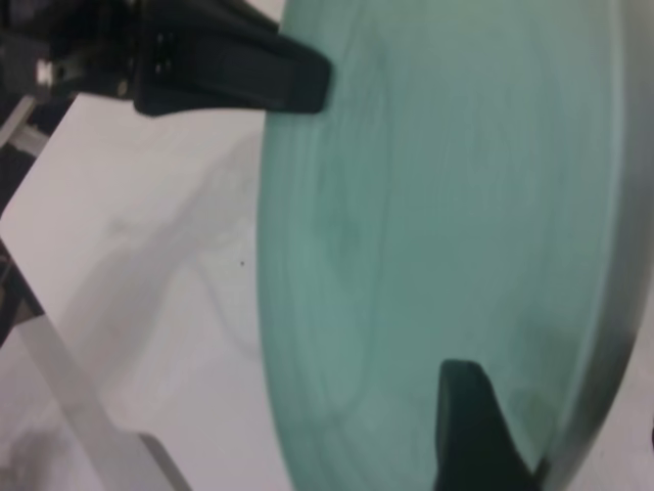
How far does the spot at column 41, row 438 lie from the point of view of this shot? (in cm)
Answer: 125.3 centimeters
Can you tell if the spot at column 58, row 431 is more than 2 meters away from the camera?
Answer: no
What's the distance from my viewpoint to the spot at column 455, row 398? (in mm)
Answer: 107 millimeters
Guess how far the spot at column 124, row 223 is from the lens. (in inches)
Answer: 23.8 inches
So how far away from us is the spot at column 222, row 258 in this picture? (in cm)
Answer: 49.5 centimeters
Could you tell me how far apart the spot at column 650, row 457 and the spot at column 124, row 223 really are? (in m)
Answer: 0.485 meters
